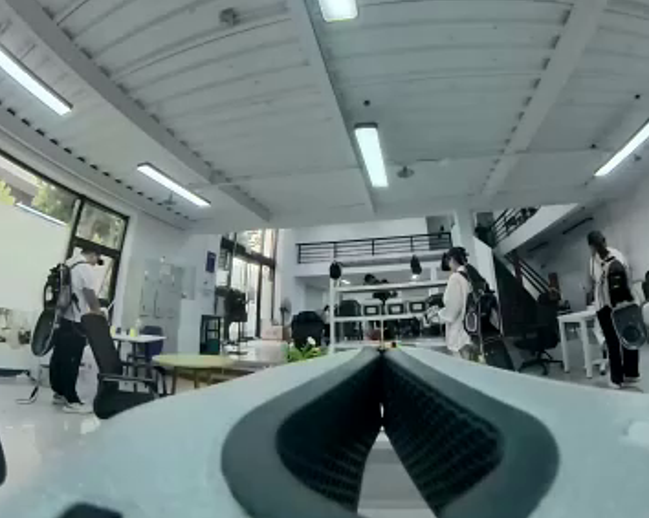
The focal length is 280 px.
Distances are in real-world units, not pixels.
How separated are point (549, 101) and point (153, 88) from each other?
3569mm

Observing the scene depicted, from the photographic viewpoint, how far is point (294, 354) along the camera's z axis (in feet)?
3.624

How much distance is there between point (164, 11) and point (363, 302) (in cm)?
385.9

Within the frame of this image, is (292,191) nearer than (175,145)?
No

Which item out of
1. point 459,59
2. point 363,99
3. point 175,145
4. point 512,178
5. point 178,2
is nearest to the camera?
point 178,2

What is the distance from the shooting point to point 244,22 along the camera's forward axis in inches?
57.59

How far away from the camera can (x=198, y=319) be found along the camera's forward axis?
5.212 meters

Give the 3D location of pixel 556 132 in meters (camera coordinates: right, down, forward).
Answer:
(2.642, -1.389, 2.259)

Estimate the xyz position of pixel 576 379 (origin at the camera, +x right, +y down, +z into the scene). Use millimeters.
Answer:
(2721, 1525, 2292)

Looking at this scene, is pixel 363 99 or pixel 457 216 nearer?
pixel 363 99

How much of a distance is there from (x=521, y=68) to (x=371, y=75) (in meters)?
1.295

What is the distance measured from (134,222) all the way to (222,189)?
169.4 cm

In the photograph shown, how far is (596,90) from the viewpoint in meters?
1.529

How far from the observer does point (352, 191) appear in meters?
4.031

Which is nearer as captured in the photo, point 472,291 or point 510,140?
point 472,291

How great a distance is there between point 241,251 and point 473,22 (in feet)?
16.649

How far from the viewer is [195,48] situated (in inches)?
65.61

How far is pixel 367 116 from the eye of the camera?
2.396m

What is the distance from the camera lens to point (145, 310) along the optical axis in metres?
4.065

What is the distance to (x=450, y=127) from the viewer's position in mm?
2446

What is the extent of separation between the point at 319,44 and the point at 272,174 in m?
2.176

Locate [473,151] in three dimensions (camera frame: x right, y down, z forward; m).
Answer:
(1.783, -1.279, 2.830)

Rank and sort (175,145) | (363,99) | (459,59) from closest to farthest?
(459,59) < (363,99) < (175,145)
